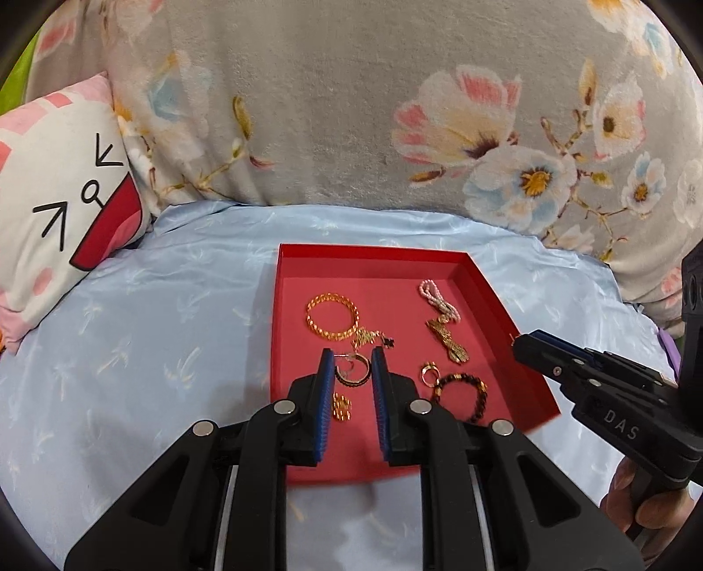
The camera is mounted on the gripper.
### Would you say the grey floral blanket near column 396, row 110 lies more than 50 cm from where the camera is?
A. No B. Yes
A

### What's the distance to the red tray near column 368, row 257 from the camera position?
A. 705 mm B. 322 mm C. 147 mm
B

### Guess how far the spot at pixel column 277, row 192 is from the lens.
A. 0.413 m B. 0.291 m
A

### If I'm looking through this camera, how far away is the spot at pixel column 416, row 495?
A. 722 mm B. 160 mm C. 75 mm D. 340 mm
B

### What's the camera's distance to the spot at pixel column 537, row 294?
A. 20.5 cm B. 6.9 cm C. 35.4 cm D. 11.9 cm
C

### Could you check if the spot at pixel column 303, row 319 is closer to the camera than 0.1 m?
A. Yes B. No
B

